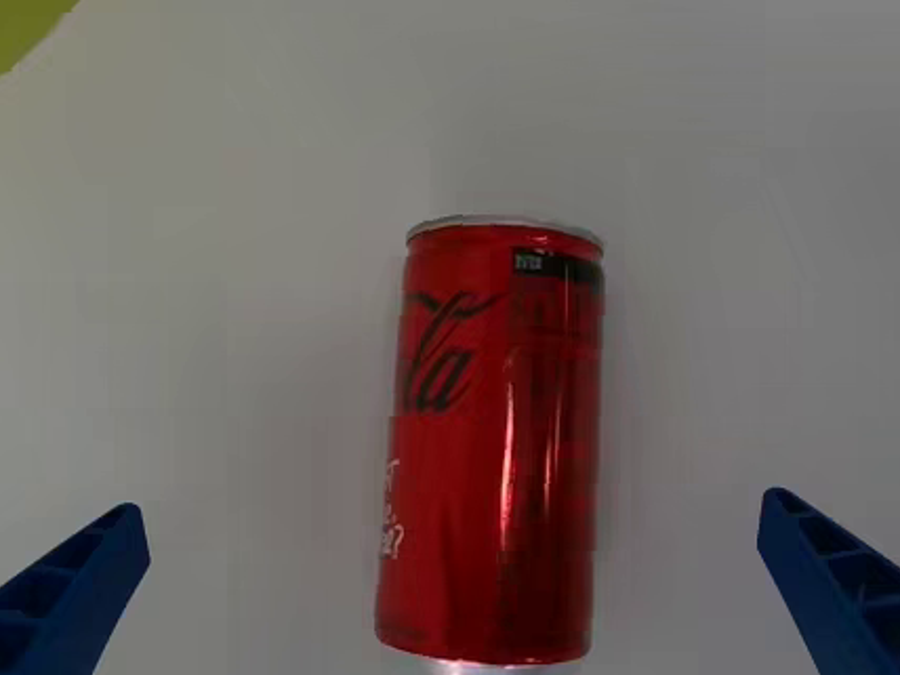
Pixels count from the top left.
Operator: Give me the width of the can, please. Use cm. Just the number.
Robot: 5.1
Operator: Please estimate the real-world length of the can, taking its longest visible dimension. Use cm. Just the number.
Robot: 9.9
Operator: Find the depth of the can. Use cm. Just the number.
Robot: 18.8
